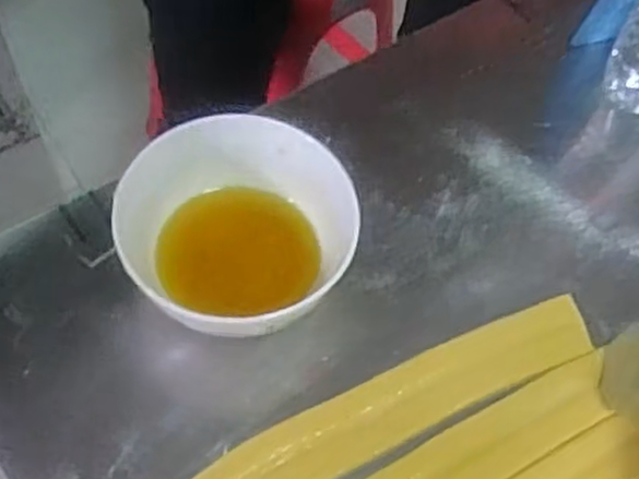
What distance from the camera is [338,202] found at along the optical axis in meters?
0.509

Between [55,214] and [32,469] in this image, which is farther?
[55,214]

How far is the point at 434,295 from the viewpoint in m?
0.558

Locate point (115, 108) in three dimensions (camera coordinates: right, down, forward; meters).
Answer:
(-0.446, -0.281, 1.746)

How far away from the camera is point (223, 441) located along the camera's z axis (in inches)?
18.94

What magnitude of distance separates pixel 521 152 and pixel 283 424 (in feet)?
0.969

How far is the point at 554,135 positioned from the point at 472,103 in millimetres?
71

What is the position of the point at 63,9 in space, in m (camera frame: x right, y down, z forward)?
(-0.497, -0.441, 1.579)

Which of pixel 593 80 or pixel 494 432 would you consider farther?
pixel 593 80

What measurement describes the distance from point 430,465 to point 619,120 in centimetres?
35.0

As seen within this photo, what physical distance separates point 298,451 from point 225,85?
0.751m

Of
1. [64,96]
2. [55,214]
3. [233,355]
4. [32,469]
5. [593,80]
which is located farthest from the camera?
[64,96]

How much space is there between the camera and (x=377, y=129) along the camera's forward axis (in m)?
0.631

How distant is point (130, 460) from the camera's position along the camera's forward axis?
470 millimetres

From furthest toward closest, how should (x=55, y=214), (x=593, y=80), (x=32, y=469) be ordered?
(x=593, y=80), (x=55, y=214), (x=32, y=469)

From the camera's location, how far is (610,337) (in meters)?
0.543

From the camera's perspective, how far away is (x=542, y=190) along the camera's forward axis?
61.1 centimetres

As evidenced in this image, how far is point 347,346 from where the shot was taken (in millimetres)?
528

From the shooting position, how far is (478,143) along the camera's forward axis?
0.633 metres

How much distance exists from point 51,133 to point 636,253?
1363mm

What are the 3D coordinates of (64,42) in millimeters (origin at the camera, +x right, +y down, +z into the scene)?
(-507, -387, 1609)

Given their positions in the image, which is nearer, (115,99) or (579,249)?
(579,249)

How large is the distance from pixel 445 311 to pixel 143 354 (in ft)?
0.695
